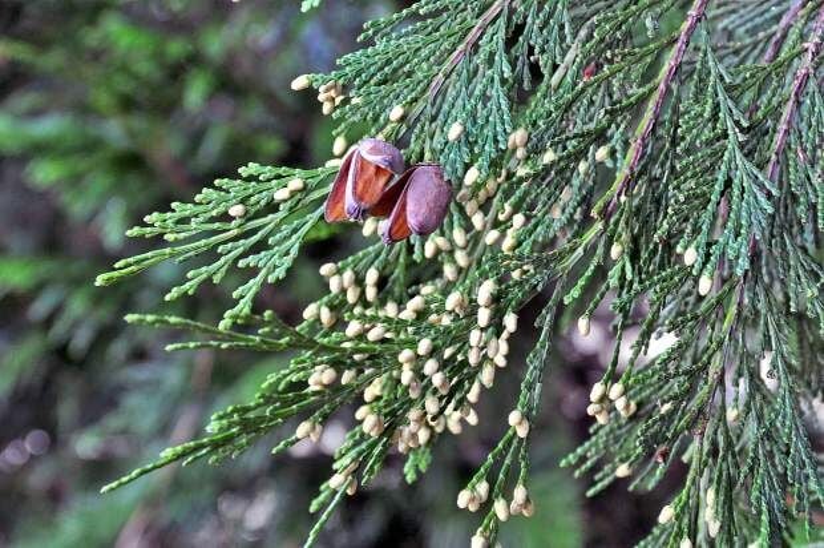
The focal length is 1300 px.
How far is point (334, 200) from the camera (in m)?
0.36
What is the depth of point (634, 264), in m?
0.37
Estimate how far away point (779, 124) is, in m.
0.37
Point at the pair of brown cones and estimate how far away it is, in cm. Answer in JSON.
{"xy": [388, 192], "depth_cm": 35.9}
